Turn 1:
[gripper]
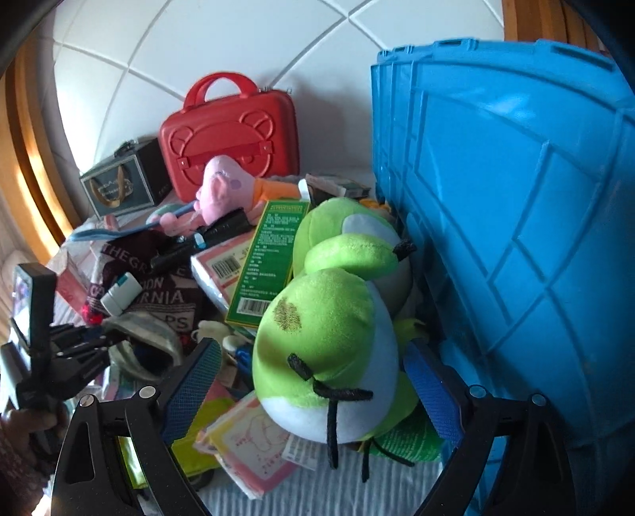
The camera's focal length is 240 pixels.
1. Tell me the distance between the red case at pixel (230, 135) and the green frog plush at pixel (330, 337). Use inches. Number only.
17.8
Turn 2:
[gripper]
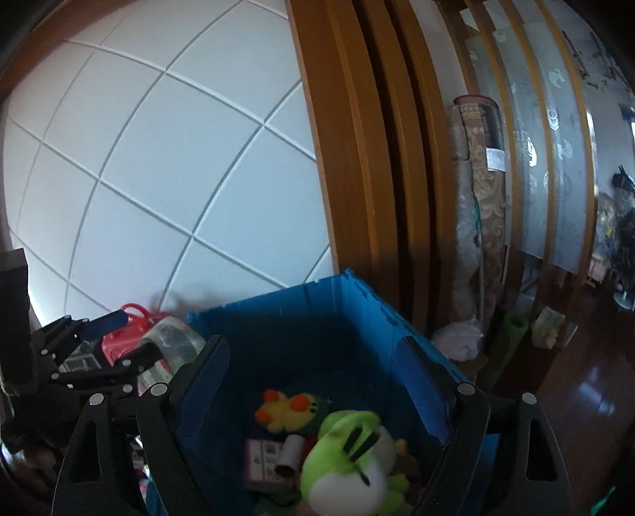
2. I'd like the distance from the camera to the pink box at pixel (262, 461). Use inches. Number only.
14.3
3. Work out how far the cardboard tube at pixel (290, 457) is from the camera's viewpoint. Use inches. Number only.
14.4
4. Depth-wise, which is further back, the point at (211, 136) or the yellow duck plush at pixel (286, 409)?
point at (211, 136)
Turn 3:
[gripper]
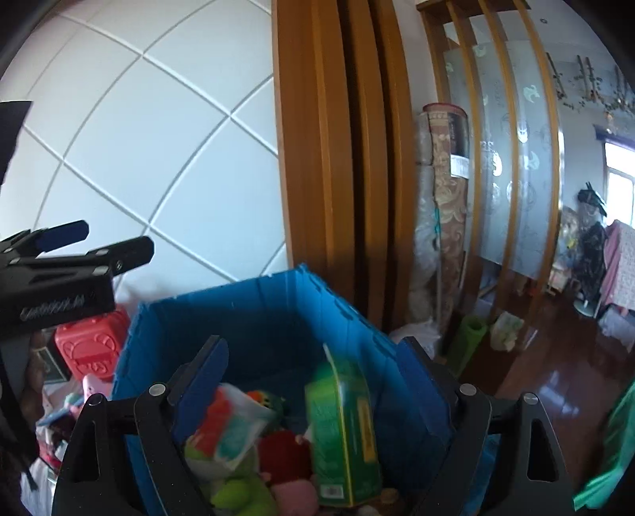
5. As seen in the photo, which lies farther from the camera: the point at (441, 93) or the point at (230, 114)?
point at (441, 93)
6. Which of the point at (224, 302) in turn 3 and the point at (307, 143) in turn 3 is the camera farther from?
point at (307, 143) in turn 3
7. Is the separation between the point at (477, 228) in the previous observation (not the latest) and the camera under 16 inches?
Nope
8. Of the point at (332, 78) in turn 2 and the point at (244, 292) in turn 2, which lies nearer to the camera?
point at (332, 78) in turn 2
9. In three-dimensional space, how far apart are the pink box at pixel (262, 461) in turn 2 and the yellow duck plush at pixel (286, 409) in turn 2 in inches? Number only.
5.5
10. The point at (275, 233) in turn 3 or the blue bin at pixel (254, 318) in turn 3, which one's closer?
blue bin at pixel (254, 318) in turn 3
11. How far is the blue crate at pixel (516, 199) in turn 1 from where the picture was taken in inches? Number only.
2.8
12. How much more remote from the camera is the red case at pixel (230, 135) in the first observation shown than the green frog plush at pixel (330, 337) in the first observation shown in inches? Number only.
12.1
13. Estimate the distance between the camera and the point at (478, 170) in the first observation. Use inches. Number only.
3.7
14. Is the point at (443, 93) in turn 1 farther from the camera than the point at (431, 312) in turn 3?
Nope
